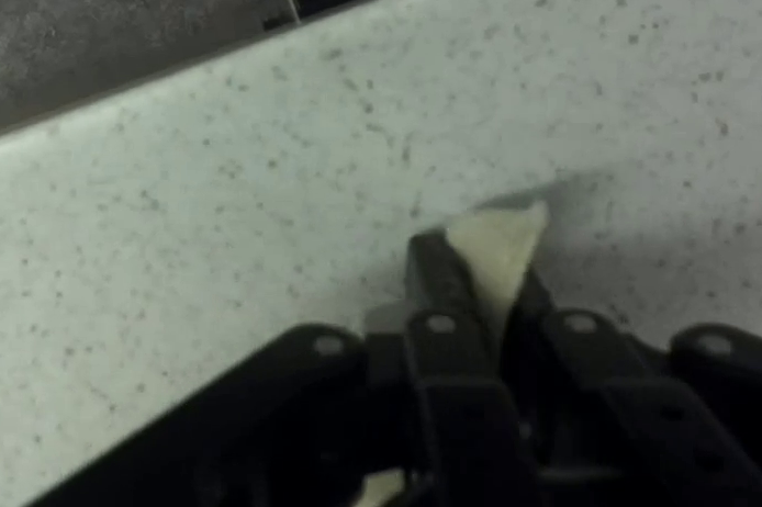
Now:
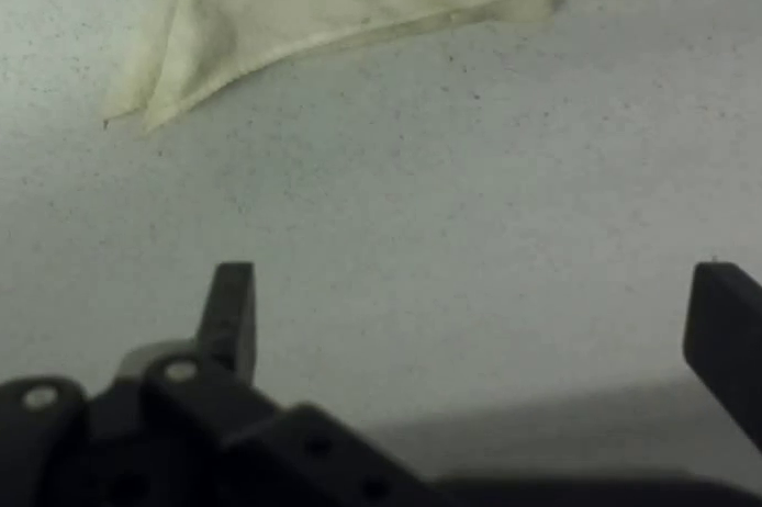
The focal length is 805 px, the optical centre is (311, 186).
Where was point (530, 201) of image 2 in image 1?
out of view
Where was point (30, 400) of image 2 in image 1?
on the gripper
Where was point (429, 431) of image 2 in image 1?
out of view
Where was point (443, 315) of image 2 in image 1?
out of view
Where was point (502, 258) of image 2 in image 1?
out of view
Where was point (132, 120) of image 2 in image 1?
out of view
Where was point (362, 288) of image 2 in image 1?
out of view
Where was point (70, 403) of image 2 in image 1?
on the gripper
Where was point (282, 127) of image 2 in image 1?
out of view
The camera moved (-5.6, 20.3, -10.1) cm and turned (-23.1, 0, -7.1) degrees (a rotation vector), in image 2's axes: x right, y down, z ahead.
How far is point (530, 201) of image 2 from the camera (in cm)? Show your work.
Match in image 1: out of view, so can't triangulate
Estimated depth ≈ 47.4 cm
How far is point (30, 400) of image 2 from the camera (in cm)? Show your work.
Match in image 1: it moves with the camera, so can't triangulate
Estimated depth ≈ 10.6 cm
